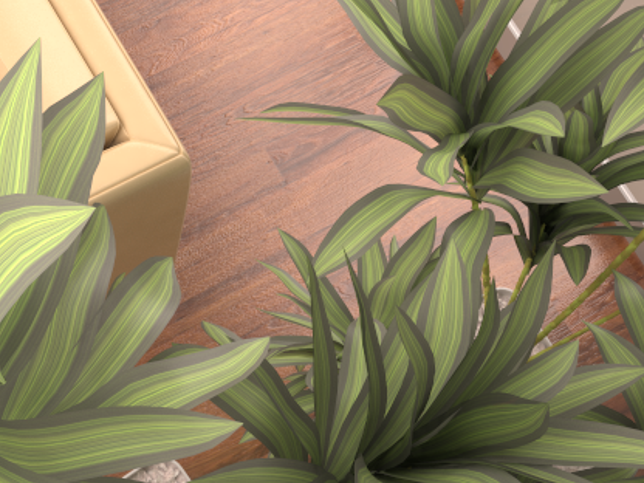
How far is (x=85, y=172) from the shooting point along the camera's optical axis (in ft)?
3.54

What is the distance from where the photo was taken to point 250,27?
318cm

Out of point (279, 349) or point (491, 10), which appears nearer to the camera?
point (491, 10)

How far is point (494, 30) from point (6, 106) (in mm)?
867

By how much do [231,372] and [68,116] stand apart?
0.30 metres

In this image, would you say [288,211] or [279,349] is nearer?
[279,349]

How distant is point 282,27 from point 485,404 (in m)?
1.90

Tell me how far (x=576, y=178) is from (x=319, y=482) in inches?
18.4

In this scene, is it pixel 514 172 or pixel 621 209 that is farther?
pixel 621 209

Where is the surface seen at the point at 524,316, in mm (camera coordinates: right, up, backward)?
(213, -80, -1453)

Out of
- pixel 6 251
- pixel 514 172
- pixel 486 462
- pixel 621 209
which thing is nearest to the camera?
pixel 6 251

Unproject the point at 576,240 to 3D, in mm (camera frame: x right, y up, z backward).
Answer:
(578, 1, -3140)

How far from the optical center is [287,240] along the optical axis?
2.26 metres

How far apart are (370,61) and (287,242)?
41.3 inches

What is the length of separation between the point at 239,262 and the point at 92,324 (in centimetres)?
168

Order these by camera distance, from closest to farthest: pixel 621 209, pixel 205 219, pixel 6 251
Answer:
pixel 6 251
pixel 621 209
pixel 205 219

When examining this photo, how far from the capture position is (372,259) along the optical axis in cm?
235

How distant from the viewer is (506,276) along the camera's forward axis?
3.08 m

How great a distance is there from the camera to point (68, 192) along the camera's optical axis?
1075 mm

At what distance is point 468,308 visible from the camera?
1.59 meters

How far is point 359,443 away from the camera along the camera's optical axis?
167 centimetres

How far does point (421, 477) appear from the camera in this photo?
1592 millimetres

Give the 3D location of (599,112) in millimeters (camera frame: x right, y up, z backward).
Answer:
(399, 185, -1989)
